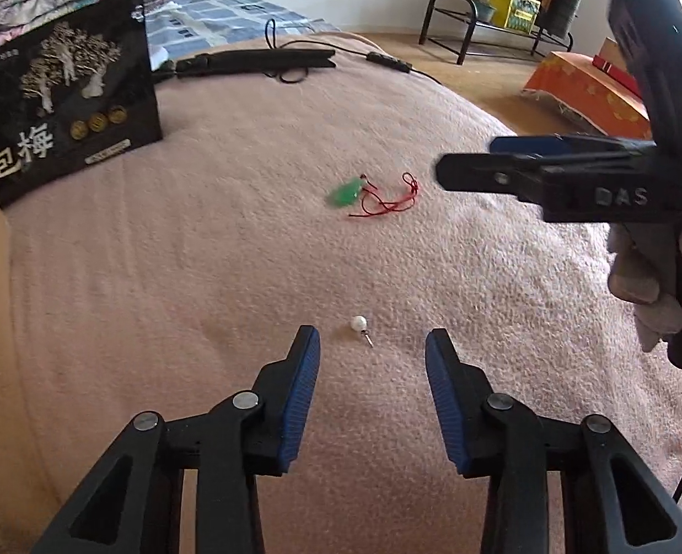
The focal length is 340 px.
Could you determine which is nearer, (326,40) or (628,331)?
(628,331)

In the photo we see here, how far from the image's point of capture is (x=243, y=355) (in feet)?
0.55

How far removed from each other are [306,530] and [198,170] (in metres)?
0.25

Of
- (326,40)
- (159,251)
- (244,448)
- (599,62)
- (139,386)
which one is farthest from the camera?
(599,62)

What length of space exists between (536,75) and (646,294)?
1620mm

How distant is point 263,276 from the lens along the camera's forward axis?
19.6cm

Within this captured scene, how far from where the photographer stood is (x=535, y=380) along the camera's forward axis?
174 millimetres

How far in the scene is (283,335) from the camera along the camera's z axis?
17.6 cm

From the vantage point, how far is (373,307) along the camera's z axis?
19.3 cm

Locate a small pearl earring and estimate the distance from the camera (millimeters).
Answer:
(359, 326), 182 millimeters

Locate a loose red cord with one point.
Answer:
(389, 200)

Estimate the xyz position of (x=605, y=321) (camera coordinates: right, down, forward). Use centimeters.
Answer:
(19.9, 3.9, 20.1)

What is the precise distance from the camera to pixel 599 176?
0.10 metres

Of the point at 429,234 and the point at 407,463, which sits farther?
the point at 429,234

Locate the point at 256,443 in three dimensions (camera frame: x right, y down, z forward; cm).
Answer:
(-2.0, 3.9, 7.2)

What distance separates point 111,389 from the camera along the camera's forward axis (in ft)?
0.47

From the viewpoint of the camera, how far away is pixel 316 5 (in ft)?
4.37

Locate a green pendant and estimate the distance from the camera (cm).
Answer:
[345, 193], 24.5 cm

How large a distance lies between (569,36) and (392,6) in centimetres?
163.9

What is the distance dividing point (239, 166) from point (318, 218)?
0.08 metres
